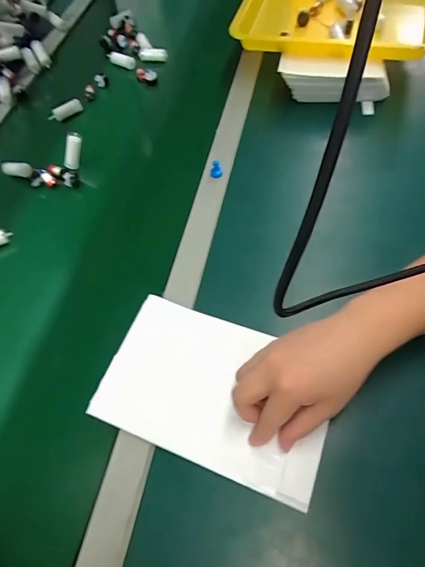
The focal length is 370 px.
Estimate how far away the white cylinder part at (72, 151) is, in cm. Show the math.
Edge pixels: (75, 132), (70, 169)
Physical size ≈ 5.9 cm
Size in pixels = sqrt((75 - 70)^2 + (169 - 132)^2) = 37 px
Depth = focal length * physical size / size in pixels = 370 * 5.9 / 37 = 59.0 cm
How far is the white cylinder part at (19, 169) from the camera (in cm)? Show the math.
Edge pixels: (1, 166), (33, 172)
Physical size ≈ 5.3 cm
Size in pixels = sqrt((33 - 1)^2 + (172 - 166)^2) = 33 px
Depth = focal length * physical size / size in pixels = 370 * 5.3 / 33 = 59.4 cm
